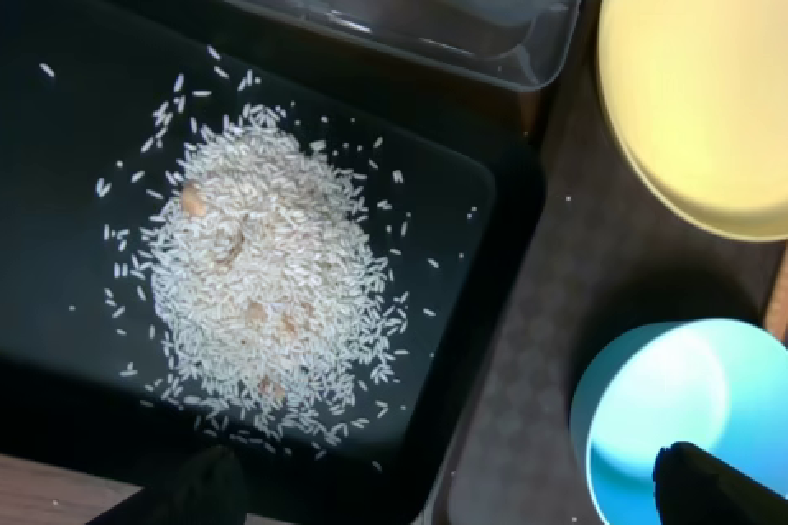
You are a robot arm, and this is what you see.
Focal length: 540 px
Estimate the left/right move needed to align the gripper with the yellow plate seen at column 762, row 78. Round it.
My estimate is 7 inches right.
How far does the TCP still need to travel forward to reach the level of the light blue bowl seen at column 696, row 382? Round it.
7 inches along the approach axis.
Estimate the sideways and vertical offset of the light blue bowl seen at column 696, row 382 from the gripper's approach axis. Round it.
The alignment correction needed for the light blue bowl seen at column 696, row 382 in the gripper frame is 6 inches right and 4 inches down.
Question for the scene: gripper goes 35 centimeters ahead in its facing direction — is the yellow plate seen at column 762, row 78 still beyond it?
no
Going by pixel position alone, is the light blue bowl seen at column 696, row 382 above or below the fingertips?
In the camera image, the light blue bowl seen at column 696, row 382 is above the fingertips.
